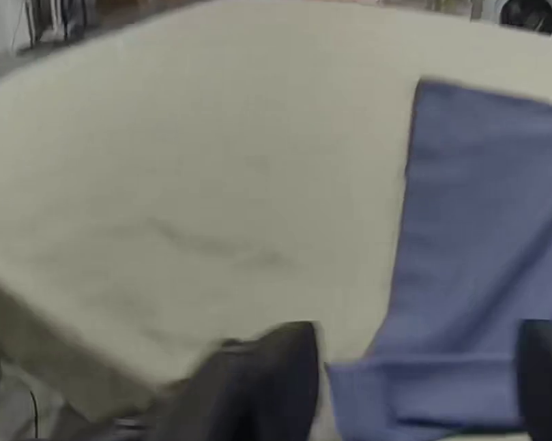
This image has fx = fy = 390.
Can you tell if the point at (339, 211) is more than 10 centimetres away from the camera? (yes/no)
Yes.
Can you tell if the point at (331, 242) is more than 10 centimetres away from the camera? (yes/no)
Yes.
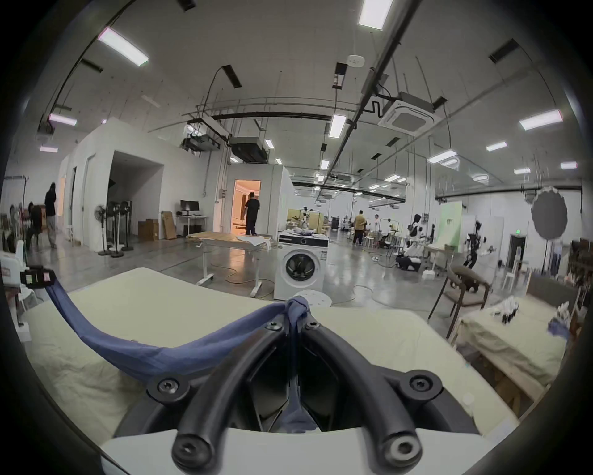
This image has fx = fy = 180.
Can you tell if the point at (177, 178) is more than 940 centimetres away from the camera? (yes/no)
No.
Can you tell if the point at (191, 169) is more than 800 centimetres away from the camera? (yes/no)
No.
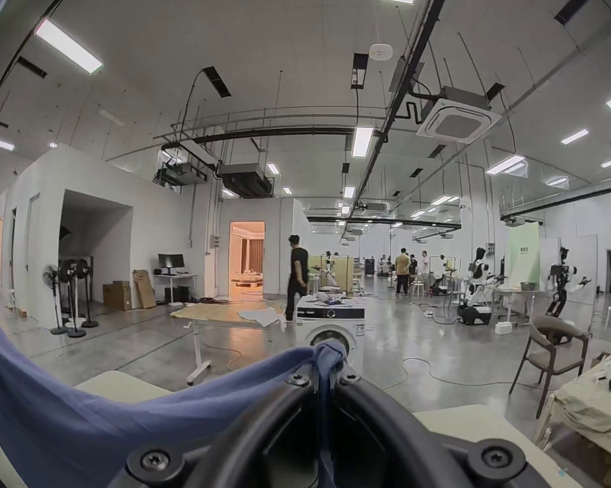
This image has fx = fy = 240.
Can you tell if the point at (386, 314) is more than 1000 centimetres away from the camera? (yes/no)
No.
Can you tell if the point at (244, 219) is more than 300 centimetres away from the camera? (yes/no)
Yes.
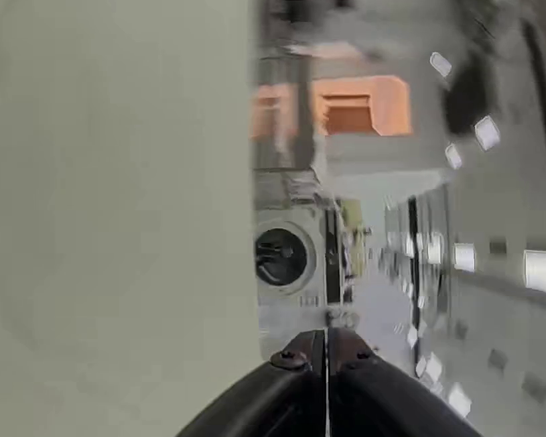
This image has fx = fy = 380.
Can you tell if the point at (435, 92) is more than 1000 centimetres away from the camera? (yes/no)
No.
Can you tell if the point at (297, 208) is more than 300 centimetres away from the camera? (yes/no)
No.
